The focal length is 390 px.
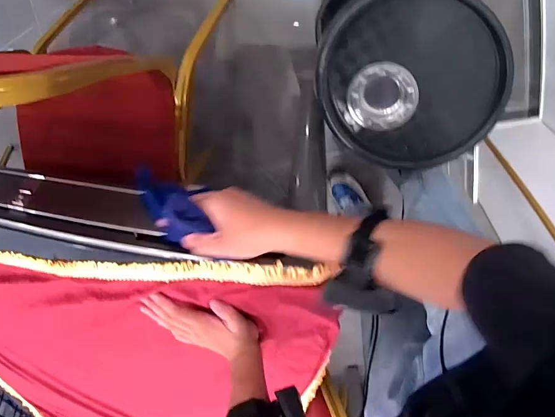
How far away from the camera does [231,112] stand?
1146 millimetres

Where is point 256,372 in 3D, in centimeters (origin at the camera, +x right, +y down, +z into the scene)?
(-3.7, 23.2, 51.4)

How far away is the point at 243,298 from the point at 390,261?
21.0 centimetres

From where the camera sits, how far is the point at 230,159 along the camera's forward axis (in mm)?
1146

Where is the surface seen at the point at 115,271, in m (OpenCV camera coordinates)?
(-0.216, 0.081, 0.470)

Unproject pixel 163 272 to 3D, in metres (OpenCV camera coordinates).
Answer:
(-0.145, 0.079, 0.466)

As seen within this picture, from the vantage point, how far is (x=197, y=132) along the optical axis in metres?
1.028

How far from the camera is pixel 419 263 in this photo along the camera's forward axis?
33.6 cm

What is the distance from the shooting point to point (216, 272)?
0.465m

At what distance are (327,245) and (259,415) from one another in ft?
0.777

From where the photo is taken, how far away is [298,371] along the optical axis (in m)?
0.616

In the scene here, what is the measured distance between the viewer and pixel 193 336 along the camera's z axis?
52.0cm

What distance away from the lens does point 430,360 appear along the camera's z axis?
0.555 m

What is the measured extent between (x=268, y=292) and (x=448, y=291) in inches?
9.09

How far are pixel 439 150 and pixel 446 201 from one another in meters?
0.108

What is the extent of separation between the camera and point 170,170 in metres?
0.757

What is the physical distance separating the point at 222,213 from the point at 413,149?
464 mm
